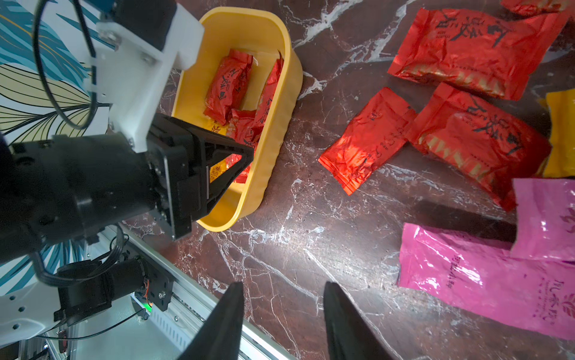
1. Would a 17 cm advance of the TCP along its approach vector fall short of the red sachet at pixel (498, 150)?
No.
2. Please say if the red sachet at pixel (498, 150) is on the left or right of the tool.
Right.
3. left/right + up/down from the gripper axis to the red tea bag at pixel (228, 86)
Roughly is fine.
Left: 0.08 m, up: 0.07 m.
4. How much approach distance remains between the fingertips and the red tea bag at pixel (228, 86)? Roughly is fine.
About 0.24 m.
